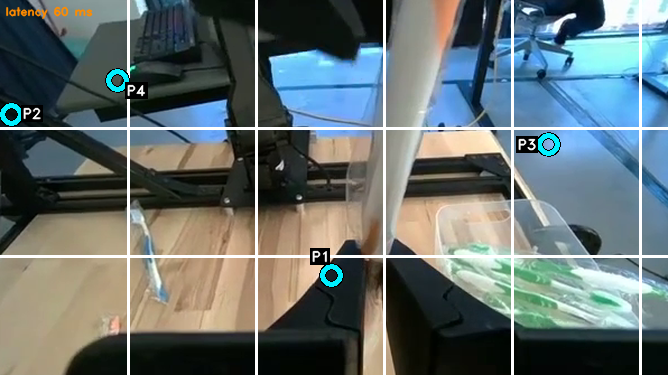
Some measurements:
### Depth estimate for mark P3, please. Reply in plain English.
The camera depth at mark P3 is 217.6 cm.

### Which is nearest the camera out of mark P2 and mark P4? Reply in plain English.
Comparing mark P2 and mark P4, the smaller distance from the camera belongs to mark P2.

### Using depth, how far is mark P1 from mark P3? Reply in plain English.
From mark P1 to mark P3 it is 249.2 cm.

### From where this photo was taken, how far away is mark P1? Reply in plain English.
Mark P1 appears at a camera distance of 7.8 cm.

